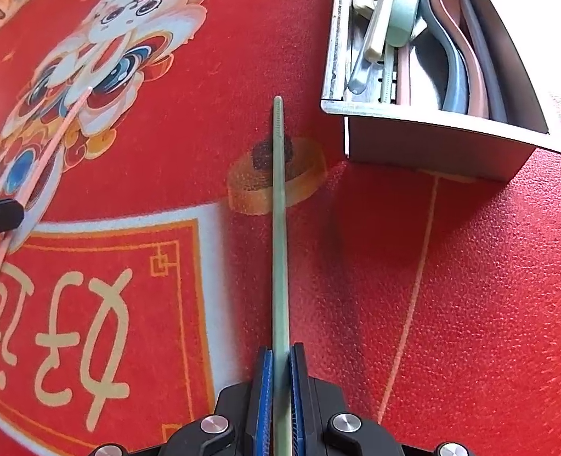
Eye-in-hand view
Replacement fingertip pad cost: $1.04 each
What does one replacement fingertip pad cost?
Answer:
$1.04
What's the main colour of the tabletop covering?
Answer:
Red
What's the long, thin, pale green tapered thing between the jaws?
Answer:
A chopstick
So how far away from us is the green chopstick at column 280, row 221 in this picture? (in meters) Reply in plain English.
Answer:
That's 0.144 m.
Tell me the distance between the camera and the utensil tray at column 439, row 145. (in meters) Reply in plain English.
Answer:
It's about 0.124 m away.
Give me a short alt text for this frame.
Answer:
A gripper holds a thin green stick over a patterned festive surface, next to a metal bin of utensils.
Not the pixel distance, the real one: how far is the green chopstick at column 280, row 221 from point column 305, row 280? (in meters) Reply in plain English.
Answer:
Estimated: 0.027 m.
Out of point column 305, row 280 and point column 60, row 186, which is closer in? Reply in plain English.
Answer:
The closer one is point column 305, row 280.
